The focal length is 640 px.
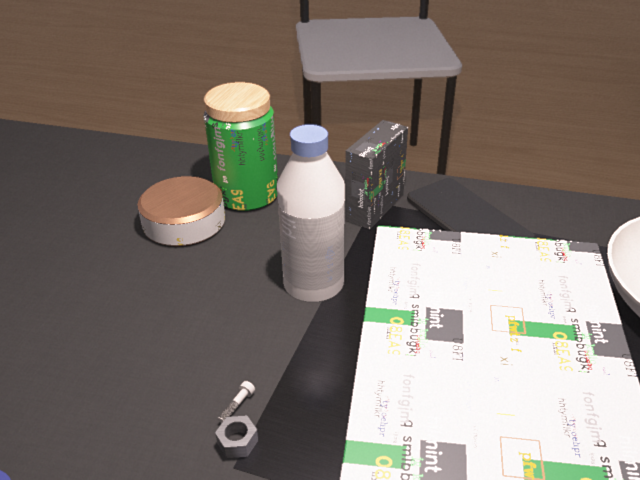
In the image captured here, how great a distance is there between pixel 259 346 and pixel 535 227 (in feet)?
1.069

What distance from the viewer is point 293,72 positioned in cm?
285.2

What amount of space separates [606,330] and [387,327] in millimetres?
165

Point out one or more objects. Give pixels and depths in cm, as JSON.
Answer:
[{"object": "nut", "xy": [239, 445], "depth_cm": 45.8}, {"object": "bottle", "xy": [311, 218], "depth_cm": 53.5}, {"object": "can", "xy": [181, 211], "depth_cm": 65.1}, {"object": "bolt", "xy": [243, 392], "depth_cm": 50.2}]

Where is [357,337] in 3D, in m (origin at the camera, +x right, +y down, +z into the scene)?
(0.033, 0.084, 0.556)

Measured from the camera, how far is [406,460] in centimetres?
39.2

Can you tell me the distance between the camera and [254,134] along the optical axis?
2.139 feet

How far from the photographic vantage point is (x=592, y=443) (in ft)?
1.300

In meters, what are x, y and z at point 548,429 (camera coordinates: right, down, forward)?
(0.147, 0.122, 0.406)

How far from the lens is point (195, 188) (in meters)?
0.683

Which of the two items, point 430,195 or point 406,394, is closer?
point 406,394

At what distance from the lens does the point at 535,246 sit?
0.555 metres

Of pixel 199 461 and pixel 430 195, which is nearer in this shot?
pixel 199 461

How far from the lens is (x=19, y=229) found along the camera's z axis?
0.691 meters

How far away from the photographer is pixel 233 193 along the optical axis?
27.21 inches

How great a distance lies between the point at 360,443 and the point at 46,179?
1.764 feet

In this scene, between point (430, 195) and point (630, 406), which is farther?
point (430, 195)

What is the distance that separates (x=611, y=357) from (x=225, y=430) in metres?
0.284
